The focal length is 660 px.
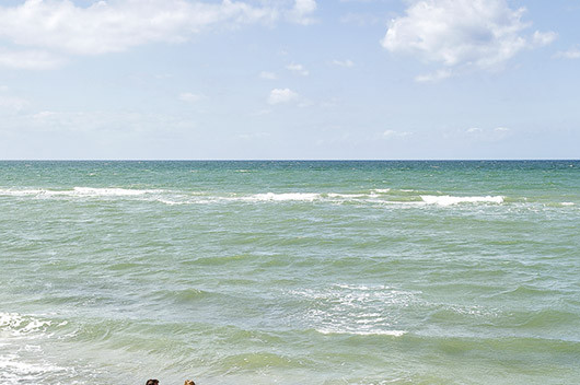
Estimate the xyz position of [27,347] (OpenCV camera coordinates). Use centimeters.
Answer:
(-546, 325, 1399)

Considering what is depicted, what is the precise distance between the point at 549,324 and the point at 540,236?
44.0 feet

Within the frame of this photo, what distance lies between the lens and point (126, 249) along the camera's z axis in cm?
2542

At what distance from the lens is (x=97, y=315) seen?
1604 centimetres

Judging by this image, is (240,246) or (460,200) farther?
(460,200)

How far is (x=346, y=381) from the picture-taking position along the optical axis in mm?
11548

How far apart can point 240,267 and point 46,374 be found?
32.3 ft

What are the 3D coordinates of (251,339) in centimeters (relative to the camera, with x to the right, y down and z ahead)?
(-81, 310, 1385)

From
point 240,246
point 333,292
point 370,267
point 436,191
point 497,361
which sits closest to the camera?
point 497,361

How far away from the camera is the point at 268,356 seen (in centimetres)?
1280

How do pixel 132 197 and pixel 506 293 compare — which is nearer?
pixel 506 293

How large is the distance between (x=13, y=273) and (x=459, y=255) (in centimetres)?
1480

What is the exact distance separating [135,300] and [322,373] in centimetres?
732

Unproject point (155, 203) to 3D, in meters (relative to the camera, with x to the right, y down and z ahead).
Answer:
(-9.09, 0.83, 45.69)

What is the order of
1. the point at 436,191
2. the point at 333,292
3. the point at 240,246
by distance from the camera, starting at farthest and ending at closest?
the point at 436,191 → the point at 240,246 → the point at 333,292

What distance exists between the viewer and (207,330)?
14543 millimetres

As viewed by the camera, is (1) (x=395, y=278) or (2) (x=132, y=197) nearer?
(1) (x=395, y=278)

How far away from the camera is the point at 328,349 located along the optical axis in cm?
1318

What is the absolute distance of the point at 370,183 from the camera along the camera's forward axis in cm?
6945

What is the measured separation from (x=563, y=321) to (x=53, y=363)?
10889mm

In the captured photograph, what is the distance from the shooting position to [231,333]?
14285mm

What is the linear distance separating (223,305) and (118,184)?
5773 cm

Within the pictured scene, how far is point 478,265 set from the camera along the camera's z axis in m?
21.0
